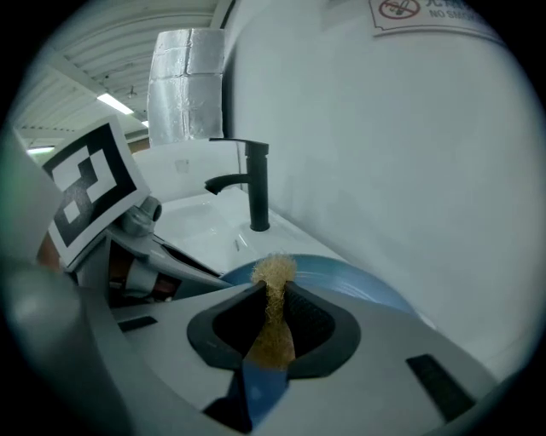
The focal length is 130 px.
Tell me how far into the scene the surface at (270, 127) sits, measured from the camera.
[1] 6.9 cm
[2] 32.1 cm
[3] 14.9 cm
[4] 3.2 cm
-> 2
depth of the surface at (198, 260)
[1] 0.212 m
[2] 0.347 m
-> 2
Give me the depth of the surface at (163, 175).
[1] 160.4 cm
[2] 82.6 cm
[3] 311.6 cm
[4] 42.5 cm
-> 4
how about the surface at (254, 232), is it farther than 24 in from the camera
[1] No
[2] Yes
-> 1
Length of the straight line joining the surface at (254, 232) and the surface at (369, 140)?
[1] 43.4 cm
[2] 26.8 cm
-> 2
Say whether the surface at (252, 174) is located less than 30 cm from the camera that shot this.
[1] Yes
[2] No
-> 1
